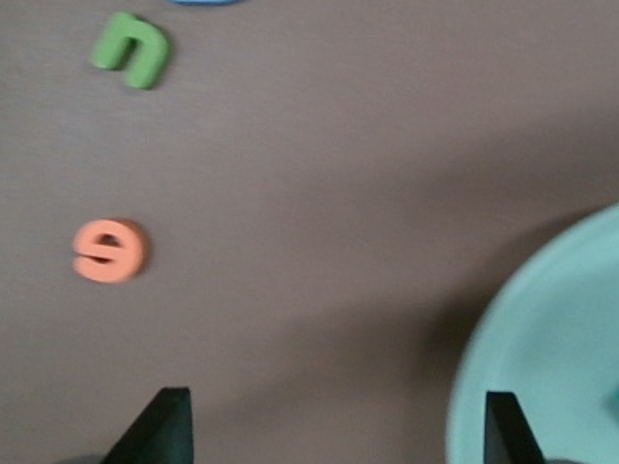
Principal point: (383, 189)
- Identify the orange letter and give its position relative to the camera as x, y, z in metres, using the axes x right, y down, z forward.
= (-0.108, 0.024, 0.246)
